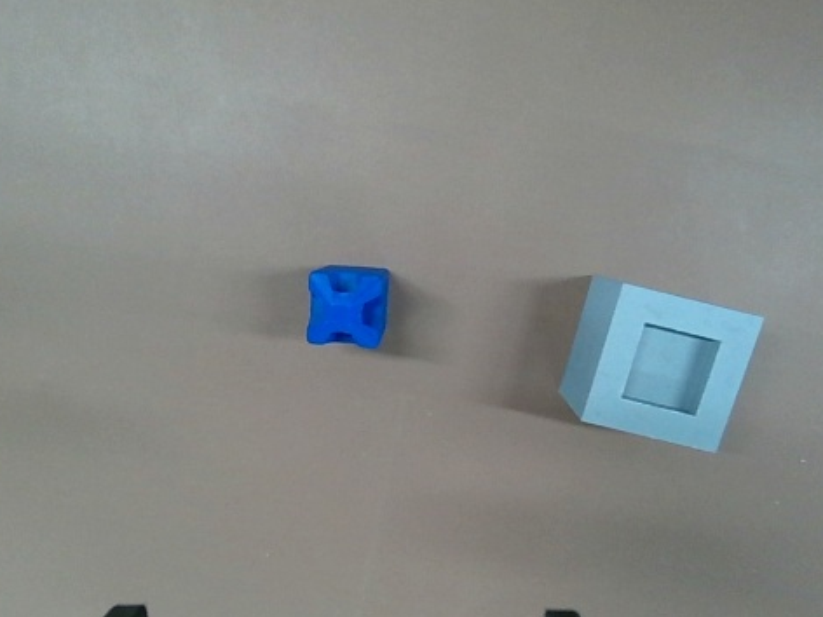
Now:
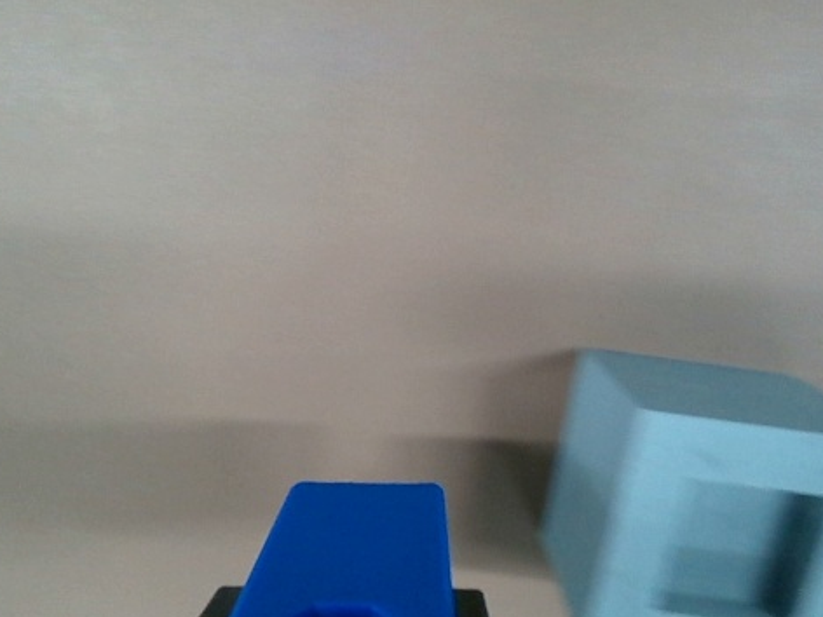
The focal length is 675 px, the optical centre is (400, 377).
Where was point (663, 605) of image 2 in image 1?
[626, 397]
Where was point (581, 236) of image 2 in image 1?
[597, 210]
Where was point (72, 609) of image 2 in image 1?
[265, 412]
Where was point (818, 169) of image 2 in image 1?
[730, 186]
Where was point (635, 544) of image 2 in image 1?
[614, 357]
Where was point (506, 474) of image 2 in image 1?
[541, 348]
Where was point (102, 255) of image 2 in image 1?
[328, 193]
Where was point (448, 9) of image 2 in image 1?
[537, 81]
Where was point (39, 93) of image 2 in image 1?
[311, 102]
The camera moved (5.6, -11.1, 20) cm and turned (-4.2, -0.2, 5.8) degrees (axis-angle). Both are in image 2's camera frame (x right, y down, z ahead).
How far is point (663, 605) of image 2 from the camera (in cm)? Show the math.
Same point in image 1: (626, 397)
Lens distortion: small
With the camera's turn undone = (626, 397) rotated by (4.2, 0.2, -5.8) degrees = (627, 324)
Disparity in y = 324 − 605 = -281 px
Pixels from centre = 324 − 377 = -53 px
Depth = (focal length × move down − pixels from centre × move ahead) / disparity = (675 × (-11.1) − (-53) × 20) / (-281) = (-7492.5 − (-1060)) / (-281) = -6432.5 / (-281) = 22.9 cm
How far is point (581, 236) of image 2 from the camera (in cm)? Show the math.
Same point in image 1: (597, 210)
Lens distortion: small
With the camera's turn undone = (597, 210) rotated by (4.2, 0.2, -5.8) degrees = (583, 136)
Disparity in y = 136 − 236 = -100 px
Pixels from centre = 136 − 377 = -241 px
Depth = (focal length × move down − pixels from centre × move ahead) / disparity = (675 × (-11.1) − (-241) × 20) / (-100) = (-7492.5 − (-4820)) / (-100) = -2672.5 / (-100) = 26.7 cm
